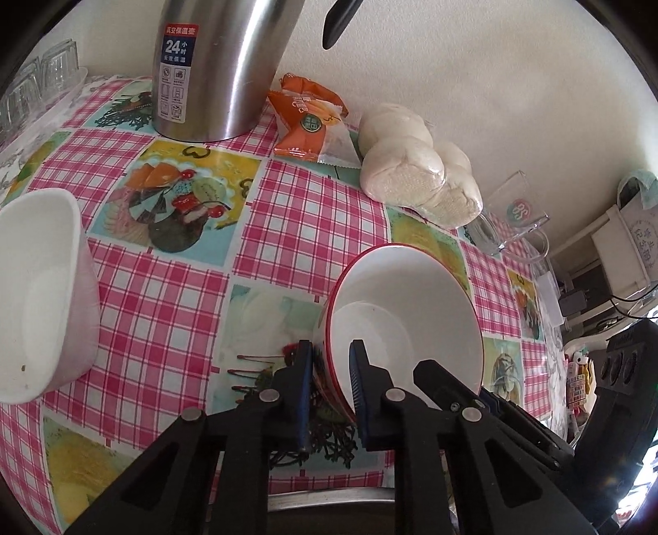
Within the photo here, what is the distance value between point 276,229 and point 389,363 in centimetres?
12.9

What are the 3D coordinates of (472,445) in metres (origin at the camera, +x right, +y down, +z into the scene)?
(0.040, 0.046, 0.051)

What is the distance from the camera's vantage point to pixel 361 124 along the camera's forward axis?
24.3 cm

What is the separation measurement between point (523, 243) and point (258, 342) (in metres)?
0.541

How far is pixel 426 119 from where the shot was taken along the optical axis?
0.995ft

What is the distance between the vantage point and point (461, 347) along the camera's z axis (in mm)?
149

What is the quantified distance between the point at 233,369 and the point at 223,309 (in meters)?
0.037

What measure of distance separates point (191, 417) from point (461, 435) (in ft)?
0.273

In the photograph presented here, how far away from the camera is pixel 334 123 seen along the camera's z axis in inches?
8.18

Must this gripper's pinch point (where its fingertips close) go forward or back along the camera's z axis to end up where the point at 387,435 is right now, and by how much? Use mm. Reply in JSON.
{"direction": "back", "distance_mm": 67}

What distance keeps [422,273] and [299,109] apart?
0.601 feet

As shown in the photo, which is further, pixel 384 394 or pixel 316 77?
pixel 316 77

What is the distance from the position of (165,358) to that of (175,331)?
1.7 cm

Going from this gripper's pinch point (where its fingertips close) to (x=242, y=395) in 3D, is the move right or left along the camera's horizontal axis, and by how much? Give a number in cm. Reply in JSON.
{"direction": "left", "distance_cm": 5.0}

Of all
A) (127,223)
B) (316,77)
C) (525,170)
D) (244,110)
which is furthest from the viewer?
(525,170)

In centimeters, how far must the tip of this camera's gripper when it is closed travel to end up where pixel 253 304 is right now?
5.7

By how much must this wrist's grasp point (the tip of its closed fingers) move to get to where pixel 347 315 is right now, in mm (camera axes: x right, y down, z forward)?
(14, -12, 46)

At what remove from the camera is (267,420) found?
69 millimetres

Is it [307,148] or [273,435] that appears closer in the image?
[273,435]

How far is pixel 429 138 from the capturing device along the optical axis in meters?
0.227

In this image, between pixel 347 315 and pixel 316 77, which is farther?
pixel 316 77

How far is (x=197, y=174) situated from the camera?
17.4 centimetres

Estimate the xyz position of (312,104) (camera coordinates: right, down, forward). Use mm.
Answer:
(-16, -177, 204)

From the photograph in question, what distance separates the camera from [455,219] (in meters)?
0.255

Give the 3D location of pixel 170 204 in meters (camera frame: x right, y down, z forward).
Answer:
(-0.117, -0.059, 0.155)

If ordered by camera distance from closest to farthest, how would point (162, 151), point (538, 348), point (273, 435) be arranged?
point (273, 435) < point (162, 151) < point (538, 348)

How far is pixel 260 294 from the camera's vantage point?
0.525ft
